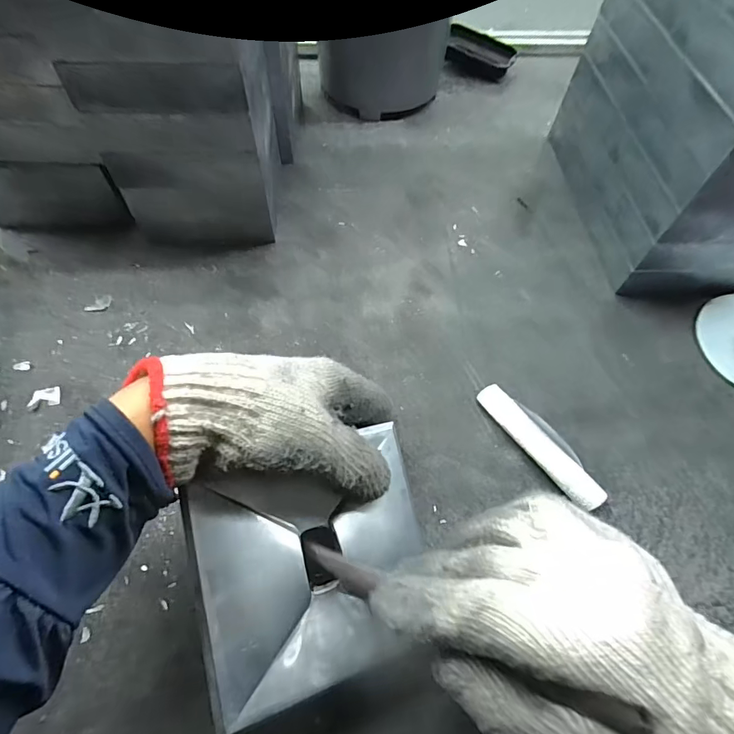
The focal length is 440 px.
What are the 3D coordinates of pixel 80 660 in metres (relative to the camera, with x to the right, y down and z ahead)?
(-0.178, 0.183, 0.274)

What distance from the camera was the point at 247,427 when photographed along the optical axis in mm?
208

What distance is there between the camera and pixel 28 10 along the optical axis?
29.8cm

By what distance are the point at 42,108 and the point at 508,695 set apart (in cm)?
50.9

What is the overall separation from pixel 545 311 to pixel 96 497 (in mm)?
395

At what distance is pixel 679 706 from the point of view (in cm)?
15.9

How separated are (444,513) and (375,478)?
0.355 ft

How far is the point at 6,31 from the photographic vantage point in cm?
31.5

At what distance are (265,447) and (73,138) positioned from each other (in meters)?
0.35

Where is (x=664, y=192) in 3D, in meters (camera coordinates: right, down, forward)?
(0.254, -0.148, 0.375)

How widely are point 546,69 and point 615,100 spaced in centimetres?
27.8

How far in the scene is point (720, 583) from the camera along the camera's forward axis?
30.9 centimetres

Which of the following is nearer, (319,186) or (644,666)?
(644,666)

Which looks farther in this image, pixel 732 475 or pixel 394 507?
pixel 732 475

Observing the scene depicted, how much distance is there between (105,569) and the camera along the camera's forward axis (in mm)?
193

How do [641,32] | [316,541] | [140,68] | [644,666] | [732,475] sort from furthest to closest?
[641,32], [732,475], [140,68], [316,541], [644,666]

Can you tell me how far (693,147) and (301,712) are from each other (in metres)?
0.49

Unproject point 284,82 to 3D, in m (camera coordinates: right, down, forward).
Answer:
(-0.087, -0.300, 0.463)

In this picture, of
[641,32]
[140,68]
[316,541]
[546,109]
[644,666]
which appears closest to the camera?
[644,666]

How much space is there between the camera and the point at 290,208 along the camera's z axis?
483 millimetres

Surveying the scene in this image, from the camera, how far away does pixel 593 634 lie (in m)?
0.17

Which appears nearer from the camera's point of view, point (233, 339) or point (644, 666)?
point (644, 666)

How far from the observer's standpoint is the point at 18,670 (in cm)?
15.8
